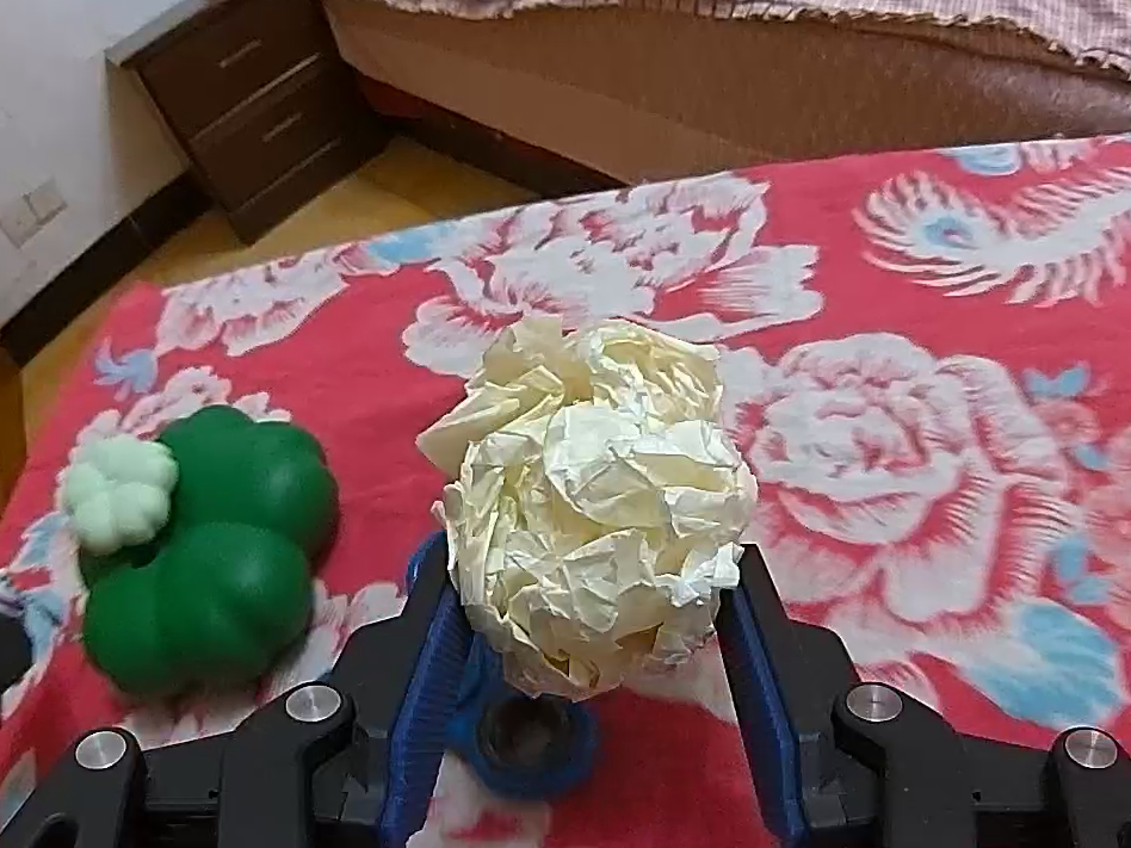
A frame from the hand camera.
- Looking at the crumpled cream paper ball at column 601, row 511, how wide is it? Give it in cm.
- 4.7 centimeters
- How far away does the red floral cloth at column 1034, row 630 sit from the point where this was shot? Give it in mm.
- 132 millimeters
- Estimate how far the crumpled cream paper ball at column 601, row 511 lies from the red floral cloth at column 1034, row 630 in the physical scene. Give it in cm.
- 10.3 centimeters
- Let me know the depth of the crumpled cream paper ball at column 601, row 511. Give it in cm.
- 10.4 centimeters
